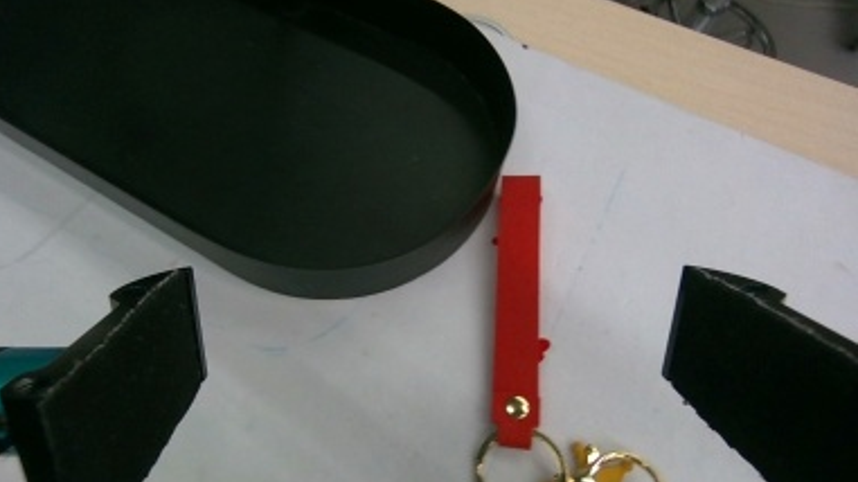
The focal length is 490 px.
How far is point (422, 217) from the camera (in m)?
0.211
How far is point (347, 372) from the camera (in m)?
0.183
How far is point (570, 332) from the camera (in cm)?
18.9
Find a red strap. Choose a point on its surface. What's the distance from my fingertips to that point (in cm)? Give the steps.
Where the fingertips would meet: at (418, 293), depth ~ 11.2 cm
Red strap: at (521, 347), depth ~ 17.7 cm
Ahead = object depth - fingertip depth = 17.7 - 11.2 = 6.5 cm
Right of the fingertips ~ 4.2 cm
Down from the fingertips ~ 2.4 cm
Straight-line distance = sqrt(ahead**2 + right**2 + down**2) = sqrt(6.5**2 + 4.2**2 + 2.4**2) = 8.1 cm
